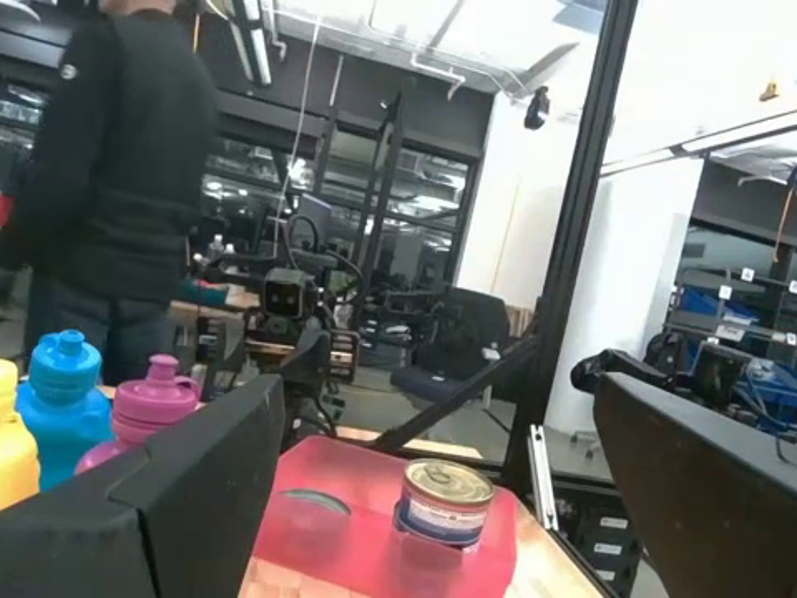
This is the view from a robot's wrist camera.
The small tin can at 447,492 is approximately 7.6 cm in width.
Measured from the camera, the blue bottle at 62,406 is 41.1 cm away.
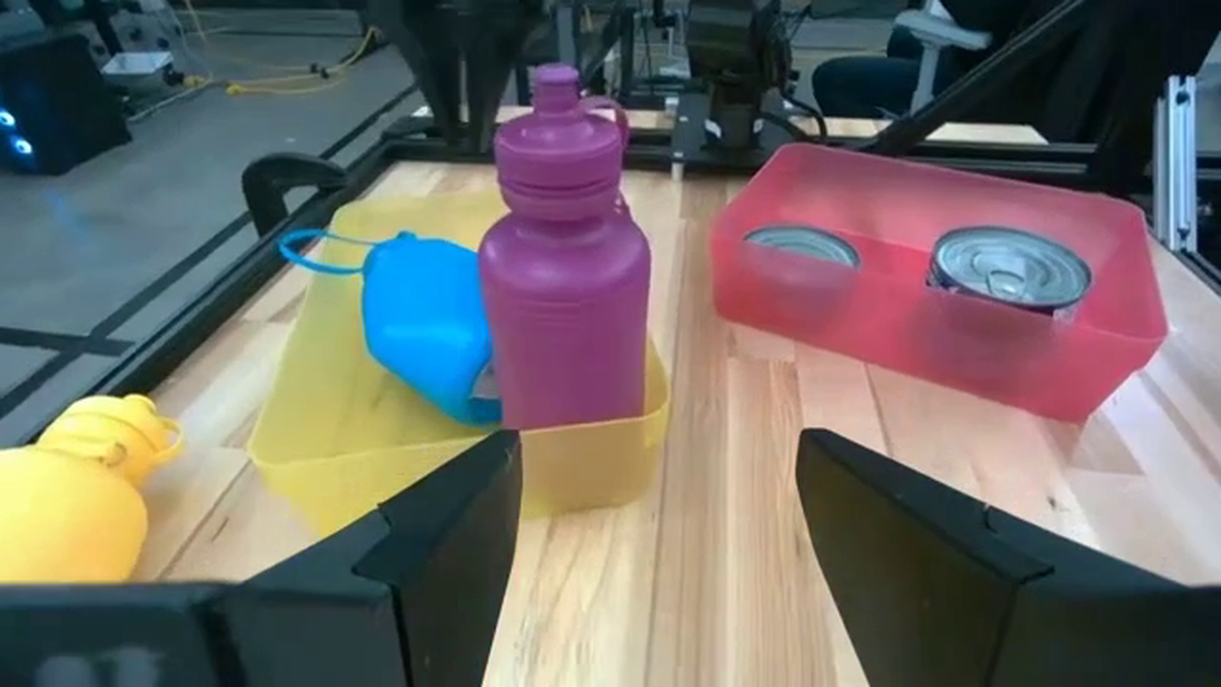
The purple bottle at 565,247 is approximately 6.7 cm in width.
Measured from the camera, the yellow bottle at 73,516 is 25.4 cm away.
